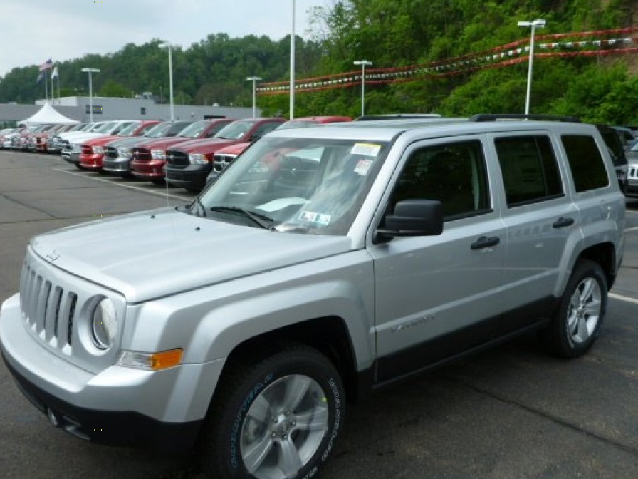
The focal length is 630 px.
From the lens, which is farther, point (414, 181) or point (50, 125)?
point (50, 125)

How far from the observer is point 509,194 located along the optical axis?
4.08 meters

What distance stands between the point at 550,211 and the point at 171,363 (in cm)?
292

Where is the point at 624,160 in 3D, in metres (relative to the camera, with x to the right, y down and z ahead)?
(5.58, -1.43, 11.49)

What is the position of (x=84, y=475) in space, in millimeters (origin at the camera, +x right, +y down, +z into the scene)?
(-1183, 1190, 3166)

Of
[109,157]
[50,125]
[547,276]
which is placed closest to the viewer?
[547,276]

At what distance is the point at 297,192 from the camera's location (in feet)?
11.9

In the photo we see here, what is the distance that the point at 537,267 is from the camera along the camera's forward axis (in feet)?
14.0

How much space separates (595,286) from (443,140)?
2087mm

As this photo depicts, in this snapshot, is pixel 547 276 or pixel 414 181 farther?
pixel 547 276

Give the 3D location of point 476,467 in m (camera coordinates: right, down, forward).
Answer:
(0.82, 1.18, 3.26)

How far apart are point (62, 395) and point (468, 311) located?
2289mm

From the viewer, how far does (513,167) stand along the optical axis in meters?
4.15

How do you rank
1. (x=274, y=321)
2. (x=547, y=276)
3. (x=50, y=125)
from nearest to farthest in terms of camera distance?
(x=274, y=321) → (x=547, y=276) → (x=50, y=125)

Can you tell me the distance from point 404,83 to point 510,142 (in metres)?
47.9

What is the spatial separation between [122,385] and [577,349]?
11.7 feet

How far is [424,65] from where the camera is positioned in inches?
1840

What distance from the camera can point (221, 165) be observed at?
1305cm

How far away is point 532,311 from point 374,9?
60.4 m

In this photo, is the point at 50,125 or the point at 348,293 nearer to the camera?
the point at 348,293

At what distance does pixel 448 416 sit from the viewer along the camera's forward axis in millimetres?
3826

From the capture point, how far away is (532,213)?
13.8 feet

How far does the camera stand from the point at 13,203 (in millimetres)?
13564
